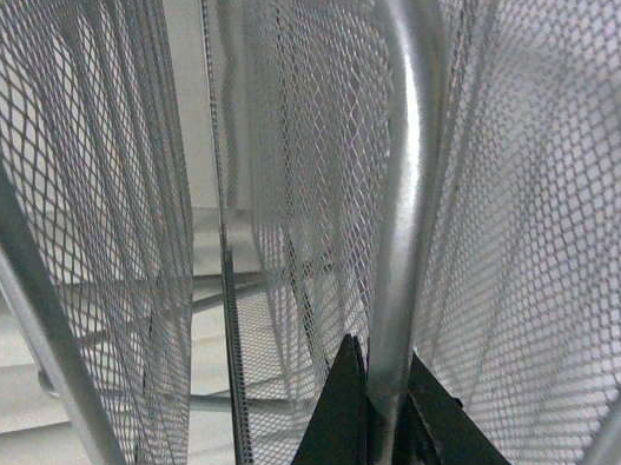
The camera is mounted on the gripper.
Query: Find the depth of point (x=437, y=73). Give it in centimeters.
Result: 6.3 cm.
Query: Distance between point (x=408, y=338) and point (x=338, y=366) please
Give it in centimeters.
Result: 1.3 cm.
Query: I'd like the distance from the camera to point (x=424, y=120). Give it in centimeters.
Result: 6.4 cm.
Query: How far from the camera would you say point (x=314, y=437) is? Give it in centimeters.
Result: 6.9 cm.
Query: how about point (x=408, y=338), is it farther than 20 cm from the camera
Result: No.
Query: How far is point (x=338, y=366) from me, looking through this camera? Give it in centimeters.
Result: 8.1 cm.
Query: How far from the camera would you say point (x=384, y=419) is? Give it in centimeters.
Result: 8.0 cm.
